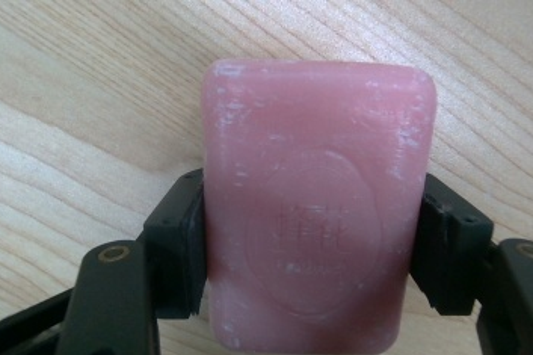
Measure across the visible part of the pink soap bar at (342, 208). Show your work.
Physical size ≈ 4.4 cm
Edge pixels: (205, 205), (417, 210)
Apparent size = √((417 - 205)² + (210 - 205)²) = 212 px
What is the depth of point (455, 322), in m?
0.116
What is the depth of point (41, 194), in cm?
10.3
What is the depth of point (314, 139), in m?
0.062
